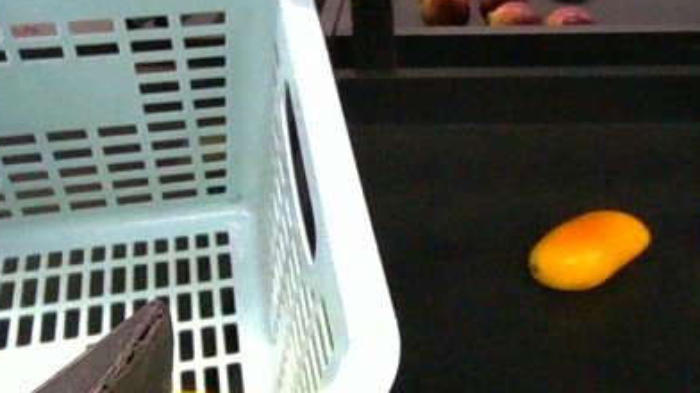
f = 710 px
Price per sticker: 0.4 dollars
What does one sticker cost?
0.4 dollars

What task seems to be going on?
The gripper seems to be moving fruit into or out of a basket.

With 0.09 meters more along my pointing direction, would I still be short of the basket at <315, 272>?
Yes

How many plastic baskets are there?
There is one plastic basket.

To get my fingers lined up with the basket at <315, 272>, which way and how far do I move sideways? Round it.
0.05 meters left

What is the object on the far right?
It is a yellow-orange fruit that looks like a mango.

